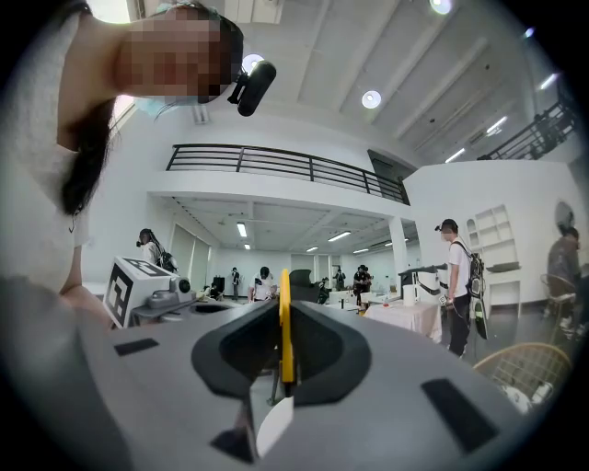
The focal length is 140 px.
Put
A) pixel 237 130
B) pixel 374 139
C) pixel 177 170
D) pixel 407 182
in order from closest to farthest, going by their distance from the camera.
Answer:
pixel 177 170
pixel 237 130
pixel 407 182
pixel 374 139

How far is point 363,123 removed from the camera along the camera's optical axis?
3.709m

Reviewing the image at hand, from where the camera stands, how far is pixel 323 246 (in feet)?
18.169

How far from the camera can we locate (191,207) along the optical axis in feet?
9.846

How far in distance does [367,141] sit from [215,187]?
4502 mm

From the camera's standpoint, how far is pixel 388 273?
5.190 metres

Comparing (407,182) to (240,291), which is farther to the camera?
(240,291)

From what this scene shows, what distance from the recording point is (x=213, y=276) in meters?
5.079

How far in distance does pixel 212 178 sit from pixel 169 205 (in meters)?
1.461

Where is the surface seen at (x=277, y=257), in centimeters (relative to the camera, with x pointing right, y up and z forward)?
(-53.1, -89.7, 567.9)

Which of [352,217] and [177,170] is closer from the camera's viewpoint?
[177,170]

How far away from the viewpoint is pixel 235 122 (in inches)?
107.50

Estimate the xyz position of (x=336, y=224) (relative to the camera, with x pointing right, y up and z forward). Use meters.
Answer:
(1.400, 0.348, 4.099)

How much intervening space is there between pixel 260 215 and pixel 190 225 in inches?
90.52

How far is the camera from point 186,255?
13.127 feet

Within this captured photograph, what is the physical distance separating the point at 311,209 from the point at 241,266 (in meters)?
3.791

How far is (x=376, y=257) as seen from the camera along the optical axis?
5558 millimetres

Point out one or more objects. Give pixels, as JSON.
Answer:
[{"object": "utility knife", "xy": [286, 323]}]
